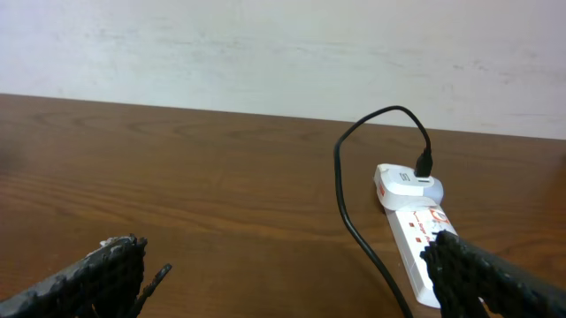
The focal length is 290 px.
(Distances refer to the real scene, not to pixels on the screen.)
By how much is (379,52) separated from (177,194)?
43.7 centimetres

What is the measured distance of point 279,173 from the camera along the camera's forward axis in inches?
16.89

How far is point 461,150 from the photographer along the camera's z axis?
1.733 feet

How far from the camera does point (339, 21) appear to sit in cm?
51.7

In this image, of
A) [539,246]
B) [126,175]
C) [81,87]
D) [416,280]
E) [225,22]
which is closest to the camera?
[416,280]

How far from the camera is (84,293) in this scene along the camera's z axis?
0.07m

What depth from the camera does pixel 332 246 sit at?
0.32 m

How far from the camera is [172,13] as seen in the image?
52.7cm

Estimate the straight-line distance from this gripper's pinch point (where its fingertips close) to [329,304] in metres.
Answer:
0.20

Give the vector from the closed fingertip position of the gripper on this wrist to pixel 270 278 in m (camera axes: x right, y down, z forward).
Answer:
(-0.010, 0.082, 0.182)

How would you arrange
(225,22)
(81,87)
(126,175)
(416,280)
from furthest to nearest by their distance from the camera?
(81,87)
(225,22)
(126,175)
(416,280)

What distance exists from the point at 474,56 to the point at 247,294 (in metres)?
0.57

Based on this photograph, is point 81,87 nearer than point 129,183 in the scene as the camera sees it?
No

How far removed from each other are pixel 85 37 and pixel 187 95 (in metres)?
0.22

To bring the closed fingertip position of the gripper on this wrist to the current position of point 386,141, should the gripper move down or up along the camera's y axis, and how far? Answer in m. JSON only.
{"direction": "up", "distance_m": 0.065}

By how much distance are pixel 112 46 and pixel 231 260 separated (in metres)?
0.51

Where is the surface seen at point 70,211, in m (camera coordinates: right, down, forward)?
(-0.253, 0.065, 0.342)

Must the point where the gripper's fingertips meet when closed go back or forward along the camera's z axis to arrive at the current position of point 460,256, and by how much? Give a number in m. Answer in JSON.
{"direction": "back", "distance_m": 0.017}

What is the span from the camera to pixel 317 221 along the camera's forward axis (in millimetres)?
348

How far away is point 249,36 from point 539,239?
53.1 cm

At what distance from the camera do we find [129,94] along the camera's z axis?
0.61 m

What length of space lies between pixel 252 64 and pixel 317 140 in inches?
7.89

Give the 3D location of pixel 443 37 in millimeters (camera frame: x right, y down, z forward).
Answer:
(297, -219, 517)

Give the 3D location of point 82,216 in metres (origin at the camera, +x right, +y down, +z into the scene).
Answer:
(-0.233, 0.070, 0.335)

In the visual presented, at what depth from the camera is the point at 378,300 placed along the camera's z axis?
10.33 inches

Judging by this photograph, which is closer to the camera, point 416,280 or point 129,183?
point 416,280

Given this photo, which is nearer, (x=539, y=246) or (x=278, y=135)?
(x=539, y=246)
